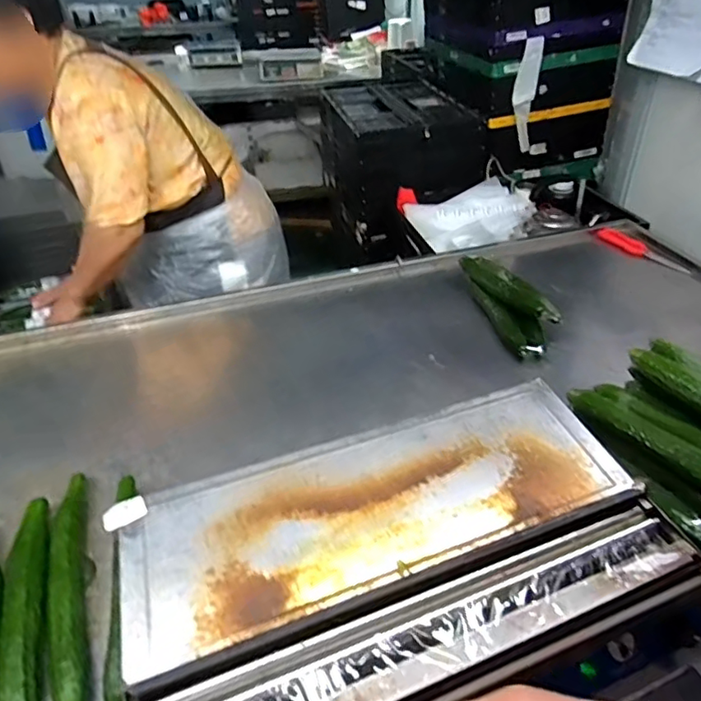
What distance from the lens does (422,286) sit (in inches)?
46.82

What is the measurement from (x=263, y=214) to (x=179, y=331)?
0.380m

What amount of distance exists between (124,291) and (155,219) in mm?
250

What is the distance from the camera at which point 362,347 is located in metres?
1.042

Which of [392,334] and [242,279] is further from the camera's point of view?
[242,279]

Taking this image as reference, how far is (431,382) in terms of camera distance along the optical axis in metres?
0.945

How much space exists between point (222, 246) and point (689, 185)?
1.140m

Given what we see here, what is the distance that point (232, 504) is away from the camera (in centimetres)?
56.3

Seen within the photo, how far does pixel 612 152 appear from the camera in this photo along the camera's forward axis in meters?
1.501

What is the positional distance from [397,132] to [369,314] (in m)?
0.662

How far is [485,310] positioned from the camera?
1072mm

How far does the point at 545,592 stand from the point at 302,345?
0.668 m

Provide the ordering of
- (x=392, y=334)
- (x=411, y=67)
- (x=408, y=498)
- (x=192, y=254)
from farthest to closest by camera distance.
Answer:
(x=411, y=67) > (x=192, y=254) > (x=392, y=334) > (x=408, y=498)

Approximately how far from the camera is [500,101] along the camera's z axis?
146.3 cm

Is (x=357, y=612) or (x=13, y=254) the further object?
(x=13, y=254)

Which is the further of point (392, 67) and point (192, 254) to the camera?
point (392, 67)

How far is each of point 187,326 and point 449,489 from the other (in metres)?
0.714

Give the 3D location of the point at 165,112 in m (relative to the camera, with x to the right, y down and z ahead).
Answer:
(-0.367, -0.476, 1.101)

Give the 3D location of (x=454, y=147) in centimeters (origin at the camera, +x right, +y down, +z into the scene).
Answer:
(29.4, -57.3, 151.8)

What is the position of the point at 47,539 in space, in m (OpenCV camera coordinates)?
(-0.363, 0.224, 0.713)

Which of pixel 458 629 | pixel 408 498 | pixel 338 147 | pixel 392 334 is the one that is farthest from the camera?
pixel 338 147

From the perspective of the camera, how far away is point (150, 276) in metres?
1.305

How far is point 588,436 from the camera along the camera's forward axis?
597 millimetres
